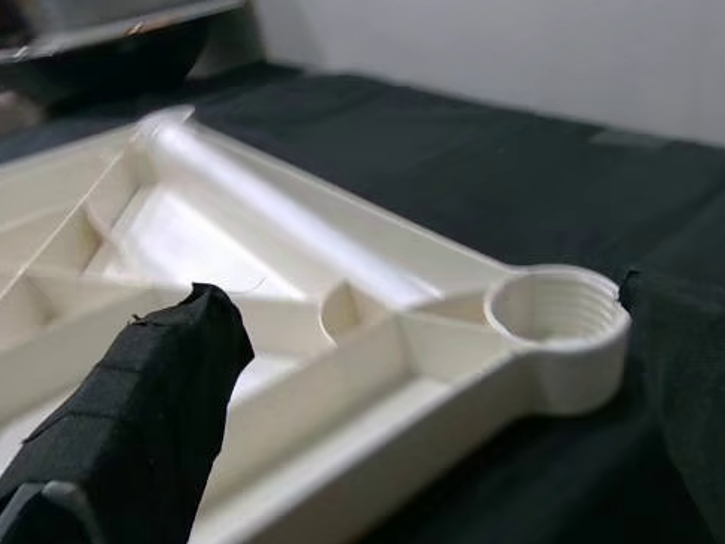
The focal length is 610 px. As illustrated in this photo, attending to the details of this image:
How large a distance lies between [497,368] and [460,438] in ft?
0.087

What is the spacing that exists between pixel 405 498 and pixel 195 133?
0.389 meters

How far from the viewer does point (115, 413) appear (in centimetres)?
6.6

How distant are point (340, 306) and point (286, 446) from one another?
0.073 metres

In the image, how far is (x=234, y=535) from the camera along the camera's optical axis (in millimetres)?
164

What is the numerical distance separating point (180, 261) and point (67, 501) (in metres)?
0.322

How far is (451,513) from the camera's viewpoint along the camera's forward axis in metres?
0.191

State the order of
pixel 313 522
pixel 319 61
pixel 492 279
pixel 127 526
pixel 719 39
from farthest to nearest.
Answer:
pixel 319 61 > pixel 719 39 > pixel 492 279 > pixel 313 522 > pixel 127 526

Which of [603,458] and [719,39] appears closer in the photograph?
[603,458]

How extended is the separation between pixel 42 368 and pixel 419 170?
0.269 m

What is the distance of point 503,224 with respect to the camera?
35.0cm

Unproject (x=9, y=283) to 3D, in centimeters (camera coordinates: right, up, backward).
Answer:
(-19.5, -0.6, -34.1)

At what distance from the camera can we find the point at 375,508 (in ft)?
0.609

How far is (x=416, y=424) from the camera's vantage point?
0.186m

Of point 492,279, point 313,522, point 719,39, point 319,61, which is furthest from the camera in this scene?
point 319,61

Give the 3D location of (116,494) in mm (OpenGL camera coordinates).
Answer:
(-25, -23, -64)

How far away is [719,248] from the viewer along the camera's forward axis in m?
0.296

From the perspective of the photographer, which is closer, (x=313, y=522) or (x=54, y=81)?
(x=313, y=522)

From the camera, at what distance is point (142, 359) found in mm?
75

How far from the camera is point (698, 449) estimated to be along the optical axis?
7.9 centimetres

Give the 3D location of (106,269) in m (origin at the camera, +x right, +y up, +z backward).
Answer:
(-0.157, 0.002, -0.378)

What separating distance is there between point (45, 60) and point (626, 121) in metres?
0.733

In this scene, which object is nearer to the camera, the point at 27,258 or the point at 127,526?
the point at 127,526
